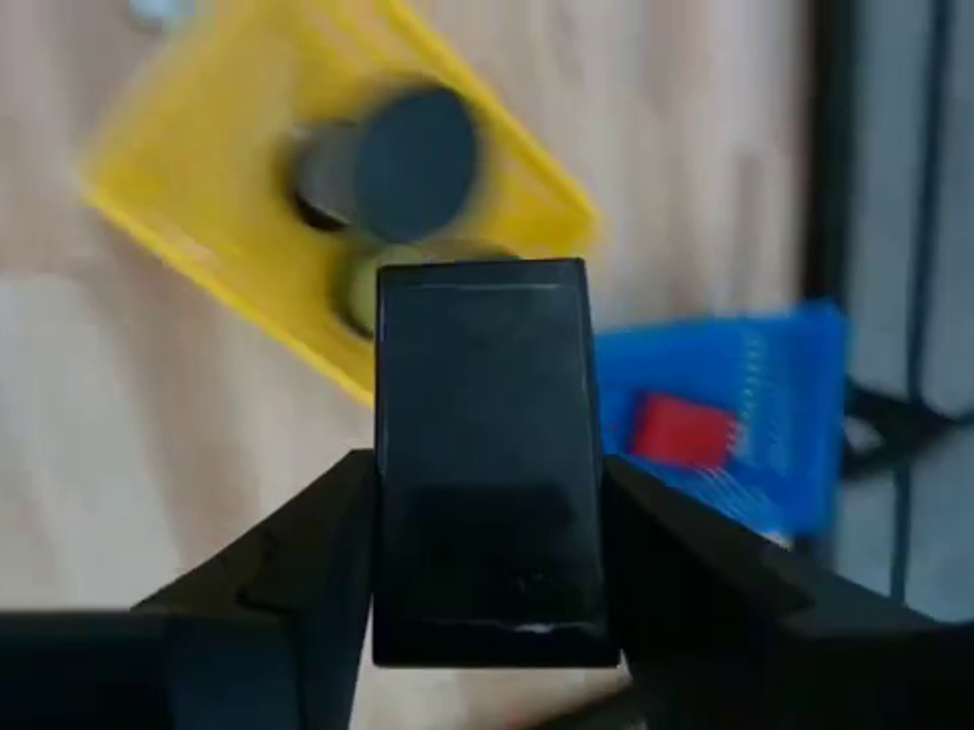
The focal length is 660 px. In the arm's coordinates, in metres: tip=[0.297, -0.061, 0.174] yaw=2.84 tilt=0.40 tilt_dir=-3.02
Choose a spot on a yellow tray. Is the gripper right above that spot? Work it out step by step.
Yellow tray: pixel (266, 69)
Where the gripper would land: (487, 482)
Gap right in the picture: about -0.007 m
Gap up in the picture: about 0.103 m
Picture right, in the arm's axes = (cos(yaw), sin(yaw)) = (cos(2.84), sin(2.84)) = (-0.955, 0.297)
Picture up, in the arm's axes = (-sin(yaw), cos(yaw)) = (-0.297, -0.955)
Move = gap right * picture right + gap up * picture up = -0.007 * (-0.955, 0.297) + 0.103 * (-0.297, -0.955) = (-0.024, -0.100) m
New position = tip + move = (0.297, -0.061) + (-0.024, -0.100) = (0.273, -0.161) m
Length of the move = sqrt((-0.024)^2 + (-0.100)^2) = 0.103 m
Lined up (within 0.02 m)? 0.103 >= 0.02, so no
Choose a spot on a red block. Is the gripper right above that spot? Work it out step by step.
Red block: pixel (680, 436)
Where the gripper would land: (487, 482)
Gap right in the picture: about 0.200 m
Gap up in the picture: about -0.063 m (measured in the arm's xy plane; from this camera angle, the point appears above the landing spot)
Picture right, in the arm's axes = (cos(yaw), sin(yaw)) = (cos(2.84), sin(2.84)) = (-0.955, 0.297)
Picture up, in the arm's axes = (-sin(yaw), cos(yaw)) = (-0.297, -0.955)
Move = gap right * picture right + gap up * picture up = 0.200 * (-0.955, 0.297) + (-0.063) * (-0.297, -0.955) = (-0.172, 0.120) m
New position = tip + move = (0.297, -0.061) + (-0.172, 0.120) = (0.125, 0.059) m
Length of the move = sqrt((-0.172)^2 + 0.120^2) = 0.210 m
Lined up (within 0.02 m)? 0.210 >= 0.02, so no
